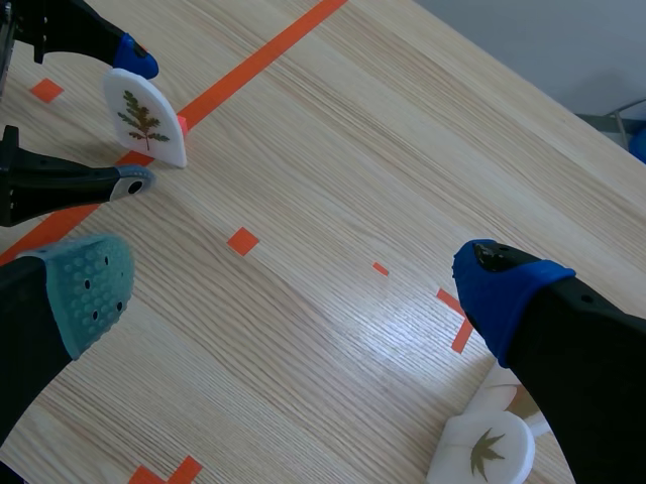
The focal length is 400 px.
Operator: What is the depth value of the palmate leaf at pixel (485, 452) in mm?
Robot: 257 mm
Operator: What is the depth value of the spot at pixel (564, 390) in mm?
Robot: 77 mm
Operator: What is the depth value of the spot at pixel (13, 367) in mm?
Robot: 71 mm
Operator: What is the depth value of the spot at pixel (418, 199) in mm?
Robot: 389 mm
Operator: What is the depth value of the spot at pixel (336, 160) in mm?
Robot: 382 mm
Operator: What is the depth value of the spot at pixel (294, 213) in mm?
Robot: 351 mm
